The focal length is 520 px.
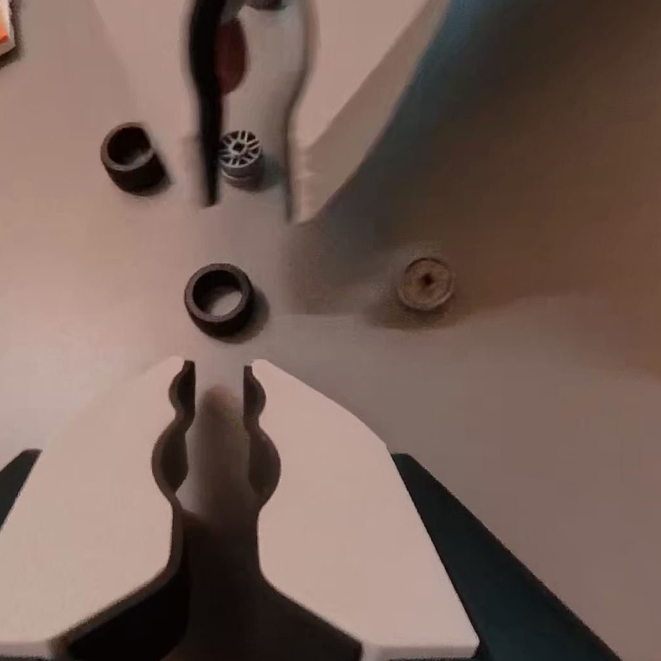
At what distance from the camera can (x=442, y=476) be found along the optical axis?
0.473ft

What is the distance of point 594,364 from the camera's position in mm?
159

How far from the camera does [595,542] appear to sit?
140 mm

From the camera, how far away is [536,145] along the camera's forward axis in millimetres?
184

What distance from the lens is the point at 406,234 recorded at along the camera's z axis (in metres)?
0.17

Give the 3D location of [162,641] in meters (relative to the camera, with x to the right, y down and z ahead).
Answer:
(-0.024, 0.045, 0.066)

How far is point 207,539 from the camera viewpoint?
133mm

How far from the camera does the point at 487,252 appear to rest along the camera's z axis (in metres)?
0.17

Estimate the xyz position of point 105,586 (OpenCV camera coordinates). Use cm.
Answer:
(-3.0, 3.4, 6.0)

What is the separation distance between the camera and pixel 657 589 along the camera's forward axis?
137 mm

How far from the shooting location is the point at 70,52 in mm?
195
